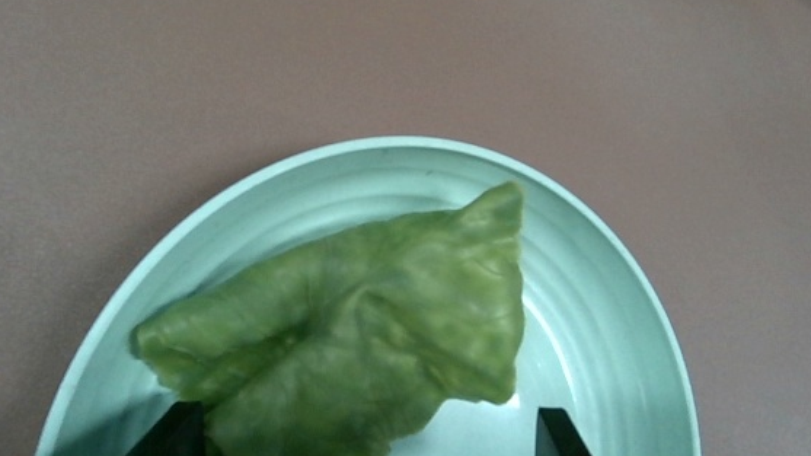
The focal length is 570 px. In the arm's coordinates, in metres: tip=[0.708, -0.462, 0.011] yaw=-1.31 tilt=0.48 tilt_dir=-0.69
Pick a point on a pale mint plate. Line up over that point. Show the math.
Pale mint plate: pixel (620, 344)
Going straight down, the gripper lands at: (371, 433)
Error right in the picture ~ 0.093 m
Error up in the picture ~ 0.023 m
Picture right, in the arm's axes = (cos(yaw), sin(yaw)) = (cos(-1.31), sin(-1.31)) = (0.258, -0.966)
Picture up, in the arm's axes = (-sin(yaw), cos(yaw)) = (0.966, 0.258)
Move = error right * picture right + error up * picture up = 0.093 * (0.258, -0.966) + 0.023 * (0.966, 0.258) = (0.046, -0.084) m
New position = tip + move = (0.708, -0.462) + (0.046, -0.084) = (0.754, -0.546) m
Distance to move = sqrt(0.046**2 + (-0.084)**2) = 0.096 m
Lined up before moving (within 0.02 m)? 0.096 >= 0.02, so no
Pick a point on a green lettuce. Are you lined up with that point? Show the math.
Green lettuce: pixel (360, 344)
Going straight down, the gripper lands at: (371, 433)
Error right in the picture ~ -0.008 m
Error up in the picture ~ 0.026 m
Picture right, in the arm's axes = (cos(yaw), sin(yaw)) = (cos(-1.31), sin(-1.31)) = (0.258, -0.966)
Picture up, in the arm's axes = (-sin(yaw), cos(yaw)) = (0.966, 0.258)
Move = error right * picture right + error up * picture up = -0.008 * (0.258, -0.966) + 0.026 * (0.966, 0.258) = (0.023, 0.014) m
New position = tip + move = (0.708, -0.462) + (0.023, 0.014) = (0.731, -0.448) m
Distance to move = sqrt(0.023**2 + 0.014**2) = 0.027 m
Lined up (within 0.02 m)? 0.027 >= 0.02, so no
